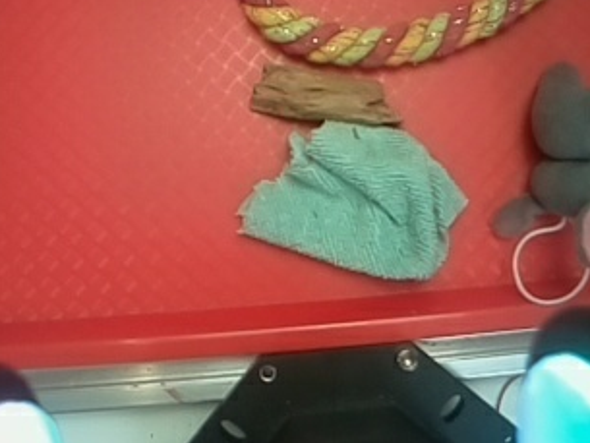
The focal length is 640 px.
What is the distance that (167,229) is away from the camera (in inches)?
11.26

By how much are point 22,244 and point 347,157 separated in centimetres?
15.0

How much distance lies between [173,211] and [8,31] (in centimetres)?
11.3

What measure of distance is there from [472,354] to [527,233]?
0.060m

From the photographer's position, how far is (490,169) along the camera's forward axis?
28.8 centimetres

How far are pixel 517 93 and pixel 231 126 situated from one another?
13.2 cm

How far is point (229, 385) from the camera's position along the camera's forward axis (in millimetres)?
287

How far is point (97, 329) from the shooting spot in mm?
280

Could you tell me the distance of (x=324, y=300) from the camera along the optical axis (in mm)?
287

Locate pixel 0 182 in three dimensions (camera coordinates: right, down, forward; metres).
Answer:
(-0.133, -0.017, 0.285)

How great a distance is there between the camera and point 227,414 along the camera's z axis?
0.898ft

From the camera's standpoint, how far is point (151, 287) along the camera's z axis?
286mm

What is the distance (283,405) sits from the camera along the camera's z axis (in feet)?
0.888

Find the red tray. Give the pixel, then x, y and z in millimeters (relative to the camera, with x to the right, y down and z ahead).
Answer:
(4, 89), at (-132, -59, 285)

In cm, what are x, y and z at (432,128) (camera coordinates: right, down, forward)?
(6.2, -4.2, 28.7)
